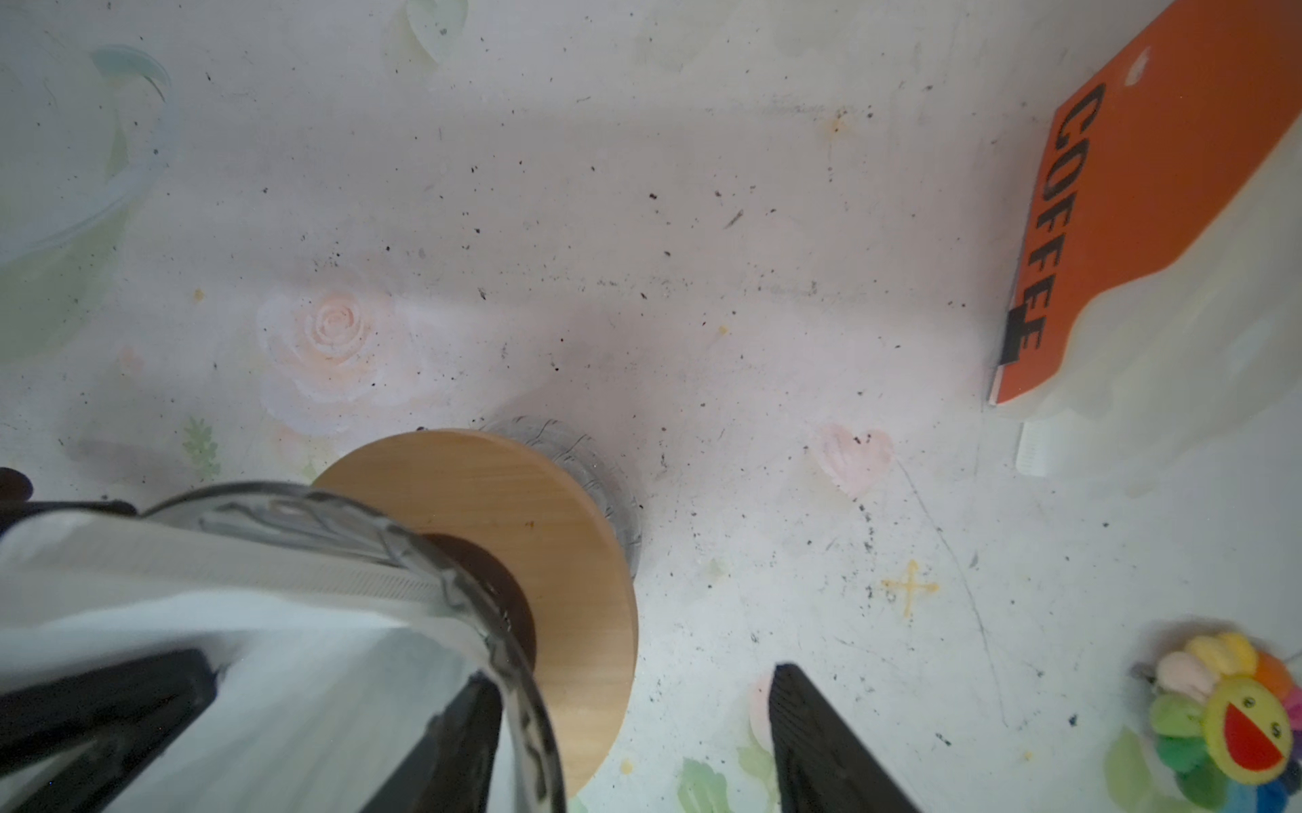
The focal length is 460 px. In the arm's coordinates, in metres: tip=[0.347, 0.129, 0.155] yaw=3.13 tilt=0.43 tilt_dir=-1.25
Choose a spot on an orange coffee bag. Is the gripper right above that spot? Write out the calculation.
Orange coffee bag: pixel (1140, 211)
Going straight down, the gripper lands at: (675, 513)
Error right in the picture ~ 0.150 m
Error up in the picture ~ 0.111 m
Picture right, in the arm's axes = (cos(yaw), sin(yaw)) = (cos(3.13), sin(3.13)) = (-1.000, 0.012)
Picture up, in the arm's axes = (-sin(yaw), cos(yaw)) = (-0.012, -1.000)
Move = error right * picture right + error up * picture up = 0.150 * (-1.000, 0.012) + 0.111 * (-0.012, -1.000) = (-0.151, -0.109) m
Goal = tip + move = (0.347, 0.129) + (-0.151, -0.109) = (0.196, 0.020) m
Distance to move = sqrt((-0.151)**2 + (-0.109)**2) = 0.186 m
Lined up (within 0.02 m)? 0.186 >= 0.02, so no
